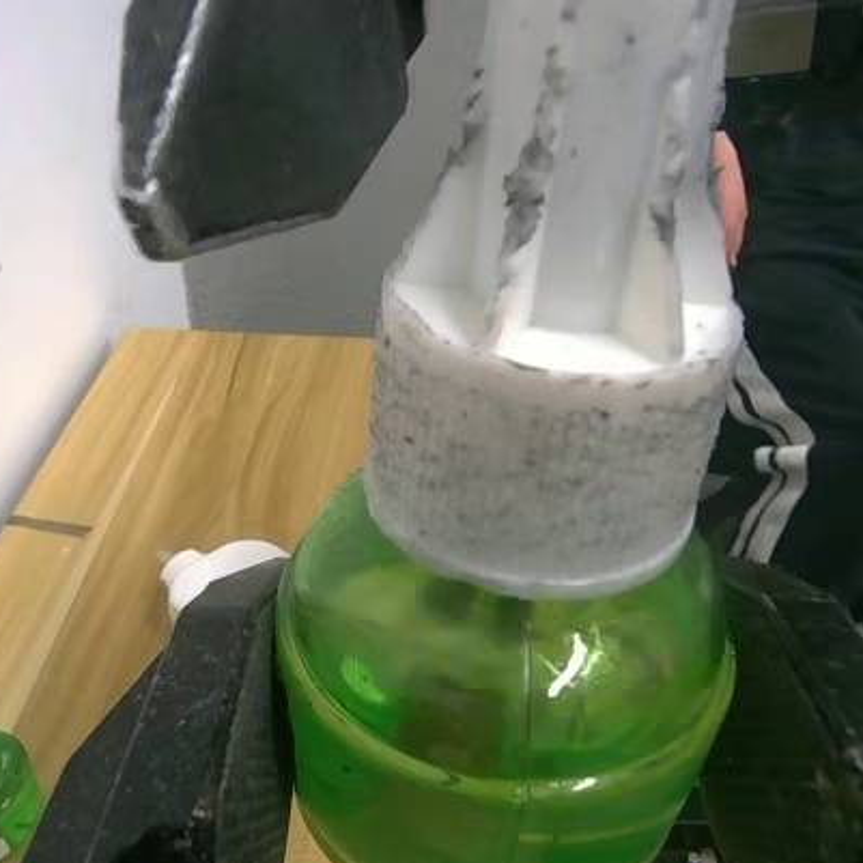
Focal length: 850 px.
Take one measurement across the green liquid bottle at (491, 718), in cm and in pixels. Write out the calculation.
Actual size: about 3.6 cm
Opposite edges: (284, 681), (705, 757)
Apparent size = sqrt((705 - 284)^2 + (757 - 681)^2) = 428 px
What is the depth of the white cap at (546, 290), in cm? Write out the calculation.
Actual size: about 2.3 cm
Opposite edges: (391, 276), (735, 309)
Apparent size = sqrt((735 - 391)^2 + (309 - 276)^2) = 346 px
Distance = focal length * actual size / apparent size = 850 * 2.3 / 346 = 5.7 cm
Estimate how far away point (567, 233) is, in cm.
5.4
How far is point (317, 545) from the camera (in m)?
0.073
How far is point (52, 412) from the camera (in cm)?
50.1
